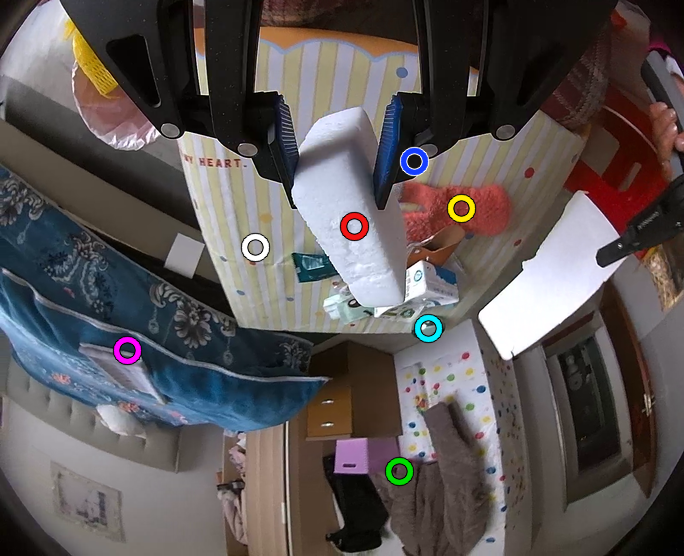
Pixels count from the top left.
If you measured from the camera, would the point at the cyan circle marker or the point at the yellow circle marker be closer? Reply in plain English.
The point at the yellow circle marker, by the look of it.
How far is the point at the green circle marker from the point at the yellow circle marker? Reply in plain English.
Roughly 1530 millimeters.
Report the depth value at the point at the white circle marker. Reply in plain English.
The camera is 321 millimeters from the point at the white circle marker.
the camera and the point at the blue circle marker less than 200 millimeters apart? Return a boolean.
True
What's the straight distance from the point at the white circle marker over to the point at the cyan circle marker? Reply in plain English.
roughly 345 millimeters
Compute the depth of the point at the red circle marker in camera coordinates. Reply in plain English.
Its depth is about 115 millimeters.
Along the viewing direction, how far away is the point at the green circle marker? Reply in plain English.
1136 millimeters.
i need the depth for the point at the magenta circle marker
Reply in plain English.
Estimated at 357 millimeters.
